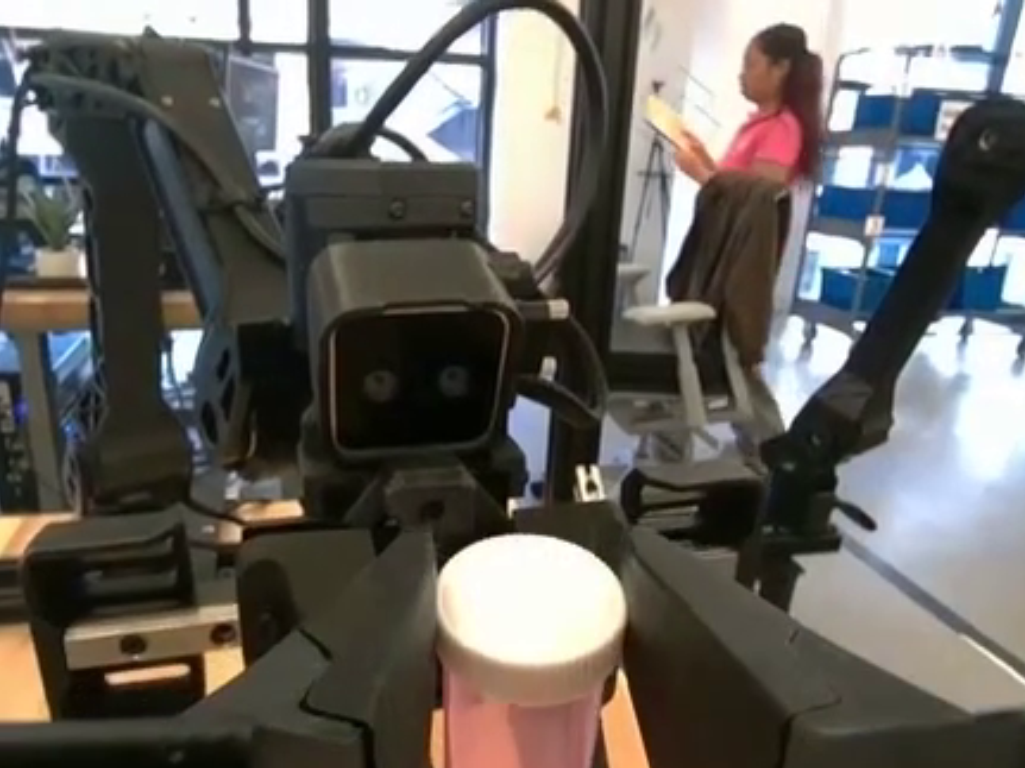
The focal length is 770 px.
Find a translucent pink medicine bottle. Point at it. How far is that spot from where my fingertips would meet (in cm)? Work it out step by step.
Where the fingertips would meet: pixel (521, 570), depth ≈ 11.0 cm
Translucent pink medicine bottle: pixel (529, 593), depth ≈ 10.1 cm
Forward = object depth − fingertip depth = 10.1 − 11.0 = -0.9 cm
Right of the fingertips ≈ 0.0 cm
Down from the fingertips ≈ 0.2 cm
Straight-line distance = √(forward² + right² + down²) = √((-0.9)² + 0.0² + 0.2²) = 0.9 cm
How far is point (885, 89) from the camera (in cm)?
446.1
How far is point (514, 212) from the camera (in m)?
4.79
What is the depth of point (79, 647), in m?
0.17
